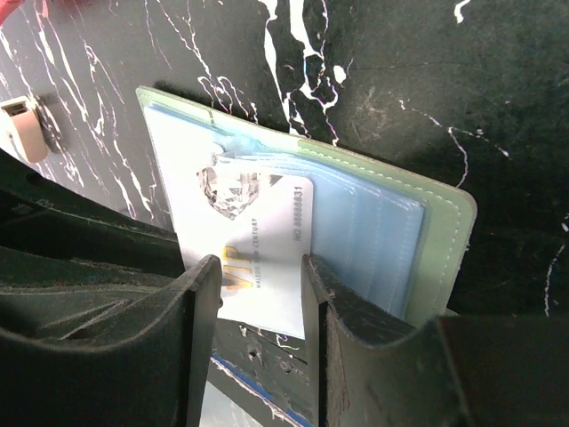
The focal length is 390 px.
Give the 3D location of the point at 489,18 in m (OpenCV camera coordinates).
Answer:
(0.041, -0.039, 0.077)

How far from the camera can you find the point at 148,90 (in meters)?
0.182

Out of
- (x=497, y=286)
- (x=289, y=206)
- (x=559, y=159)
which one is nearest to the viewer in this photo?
(x=559, y=159)

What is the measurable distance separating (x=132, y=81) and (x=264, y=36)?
0.343 ft

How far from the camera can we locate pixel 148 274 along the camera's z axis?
0.159m

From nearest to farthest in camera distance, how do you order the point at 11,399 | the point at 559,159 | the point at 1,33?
the point at 11,399 → the point at 559,159 → the point at 1,33

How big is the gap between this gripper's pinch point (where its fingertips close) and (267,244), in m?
0.008

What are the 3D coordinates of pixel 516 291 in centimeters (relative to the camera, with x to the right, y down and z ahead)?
(6.1, 2.0, 10.0)

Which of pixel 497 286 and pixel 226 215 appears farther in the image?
pixel 226 215

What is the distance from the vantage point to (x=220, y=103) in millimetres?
153

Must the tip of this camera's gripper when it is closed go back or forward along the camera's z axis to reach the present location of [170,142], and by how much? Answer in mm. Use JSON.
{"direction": "forward", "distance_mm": 20}

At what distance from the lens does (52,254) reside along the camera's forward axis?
0.155m

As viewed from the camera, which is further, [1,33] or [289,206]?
[1,33]

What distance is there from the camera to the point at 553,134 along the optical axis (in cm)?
7.9

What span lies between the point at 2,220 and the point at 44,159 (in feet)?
1.111

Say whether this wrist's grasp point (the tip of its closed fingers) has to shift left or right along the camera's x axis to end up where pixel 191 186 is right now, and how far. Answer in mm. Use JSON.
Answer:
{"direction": "left", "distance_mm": 29}

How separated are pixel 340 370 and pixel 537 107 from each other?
0.215 feet

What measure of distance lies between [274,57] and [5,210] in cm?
11.3

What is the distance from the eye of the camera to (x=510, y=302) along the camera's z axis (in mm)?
103

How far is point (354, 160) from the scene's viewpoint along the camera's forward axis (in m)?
0.117

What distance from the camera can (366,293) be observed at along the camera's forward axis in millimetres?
133

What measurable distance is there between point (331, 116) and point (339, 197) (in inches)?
1.01

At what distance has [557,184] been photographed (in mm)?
83

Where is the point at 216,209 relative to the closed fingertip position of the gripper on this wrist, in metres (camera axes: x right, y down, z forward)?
(-0.017, -0.021, 0.004)

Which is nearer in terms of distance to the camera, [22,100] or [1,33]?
[1,33]

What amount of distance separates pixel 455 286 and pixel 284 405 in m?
0.194

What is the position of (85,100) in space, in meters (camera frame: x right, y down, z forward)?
(-0.132, -0.075, 0.253)
